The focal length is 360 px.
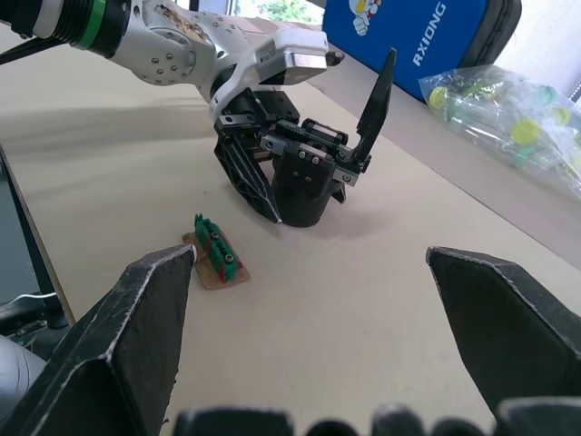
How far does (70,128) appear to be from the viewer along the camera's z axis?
0.302 metres

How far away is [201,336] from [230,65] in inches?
8.30

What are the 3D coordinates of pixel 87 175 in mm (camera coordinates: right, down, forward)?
(-152, -30, 262)

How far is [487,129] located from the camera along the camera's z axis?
1.682 feet

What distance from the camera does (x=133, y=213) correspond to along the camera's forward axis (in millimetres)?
245

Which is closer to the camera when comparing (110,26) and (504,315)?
(504,315)

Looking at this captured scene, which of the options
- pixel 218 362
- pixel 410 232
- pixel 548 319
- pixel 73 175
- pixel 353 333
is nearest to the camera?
pixel 548 319

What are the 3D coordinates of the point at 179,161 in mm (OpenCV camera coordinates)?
(-97, -47, 305)

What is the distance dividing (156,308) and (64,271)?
0.160 meters

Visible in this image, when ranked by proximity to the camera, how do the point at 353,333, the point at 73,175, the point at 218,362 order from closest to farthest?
1. the point at 218,362
2. the point at 353,333
3. the point at 73,175

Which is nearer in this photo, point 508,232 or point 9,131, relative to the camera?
point 9,131

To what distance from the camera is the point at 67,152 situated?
0.277 meters

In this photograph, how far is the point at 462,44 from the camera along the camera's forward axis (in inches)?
21.52

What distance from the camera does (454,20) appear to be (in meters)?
0.549

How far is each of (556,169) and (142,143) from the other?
1.614ft

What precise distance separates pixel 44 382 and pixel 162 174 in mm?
247

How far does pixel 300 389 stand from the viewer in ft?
0.593

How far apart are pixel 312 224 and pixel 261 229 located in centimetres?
4.3

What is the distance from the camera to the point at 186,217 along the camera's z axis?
0.835 feet

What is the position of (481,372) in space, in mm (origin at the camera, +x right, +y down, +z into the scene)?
(42, 35, 79)

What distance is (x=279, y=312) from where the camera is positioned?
0.214 m

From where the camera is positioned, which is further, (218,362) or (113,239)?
(113,239)

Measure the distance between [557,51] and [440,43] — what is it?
358 millimetres
